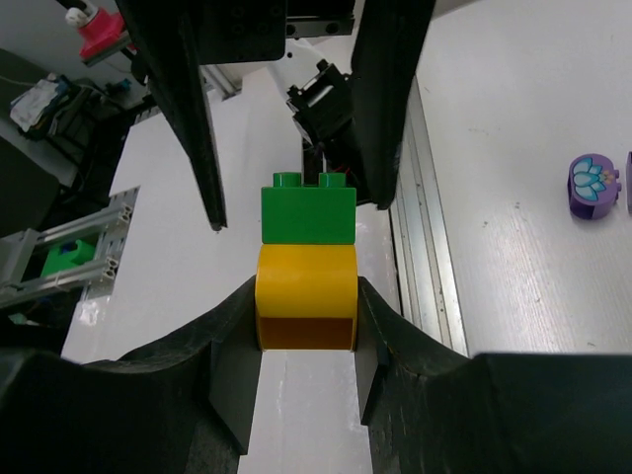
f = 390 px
Quick one: depth of the green brick at [299, 214] in m? Roughly is fine. Answer: It's 0.13 m away.
The green brick at [299, 214] less wide than 0.04 m? Reply YES or NO. Answer: YES
From the image, estimate how long the green brick at [299, 214] really is. Report lengths in m. Roughly is fine. Answer: Around 0.03 m long.
